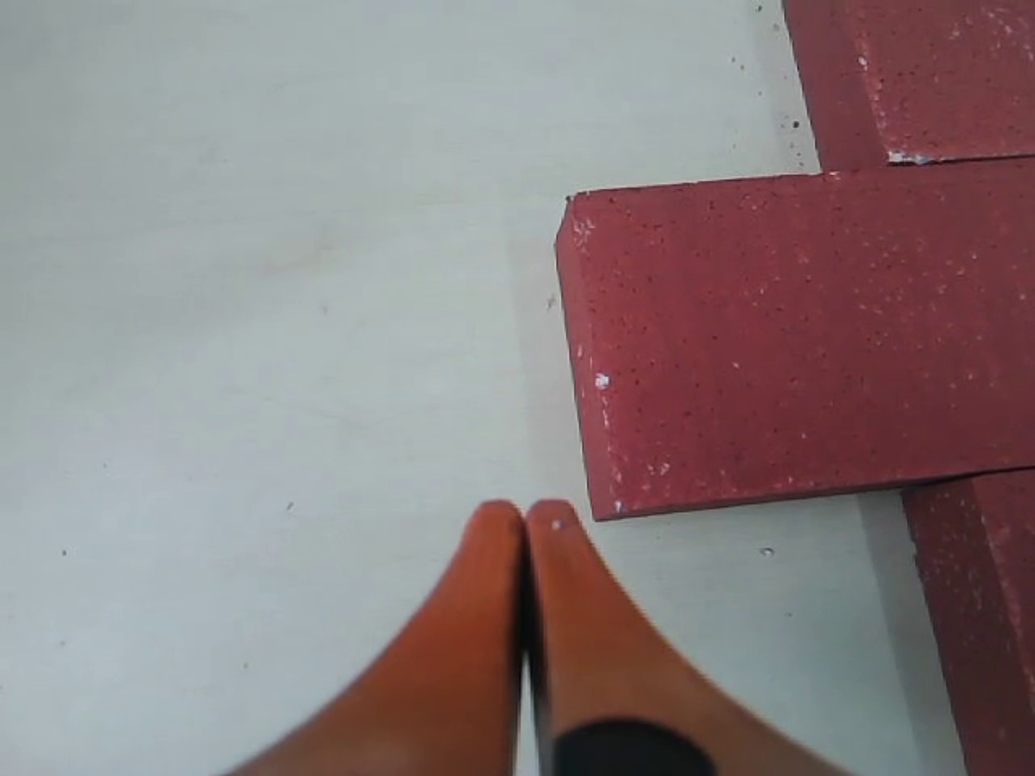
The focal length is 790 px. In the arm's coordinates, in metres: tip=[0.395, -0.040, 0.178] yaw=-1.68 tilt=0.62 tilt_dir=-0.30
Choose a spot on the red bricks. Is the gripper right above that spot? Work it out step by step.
Red bricks: at (793, 324)
Spot straight below the gripper: (451, 555)
Gap right in the picture ≈ 0.119 m
Gap up in the picture ≈ 0.082 m
Picture right, in the arm's axes = (cos(yaw), sin(yaw)) = (cos(-1.68), sin(-1.68)) = (-0.109, -0.994)
Picture up, in the arm's axes = (-sin(yaw), cos(yaw)) = (0.994, -0.109)
Move = gap right × picture right + gap up × picture up = 0.119 × (-0.109, -0.994) + 0.082 × (0.994, -0.109) = (0.069, -0.127) m
Goal = tip + move = (0.395, -0.040) + (0.069, -0.127) = (0.464, -0.167) m
Length of the move = √(0.069² + (-0.127)²) = 0.145 m
Lined up (within 0.02 m)? 0.145 ≥ 0.02, so no
